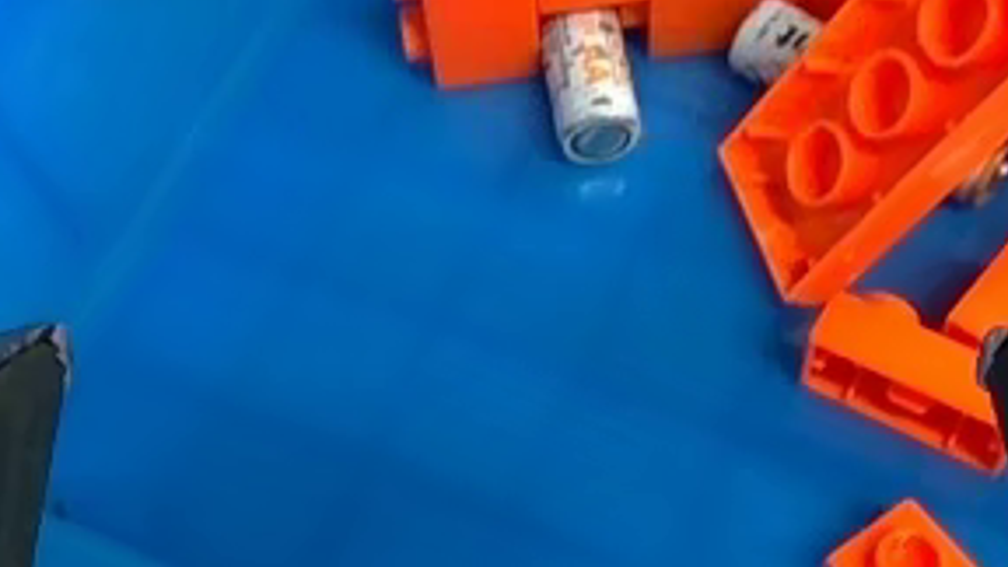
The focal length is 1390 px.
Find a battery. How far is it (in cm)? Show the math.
Pixel: (582, 47)
Edges: (576, 11), (604, 162)
Span in the image = √((604 - 576)² + (162 - 11)²) = 154 px
True span ≈ 2.4 cm
Depth = focal length × true span / span in the image = 1390 × 2.4 / 154 = 21.7 cm
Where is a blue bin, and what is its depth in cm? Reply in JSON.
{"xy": [453, 484], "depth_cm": 19.6}
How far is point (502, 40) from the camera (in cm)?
22.0
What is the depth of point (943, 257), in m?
0.202
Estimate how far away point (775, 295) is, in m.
0.204
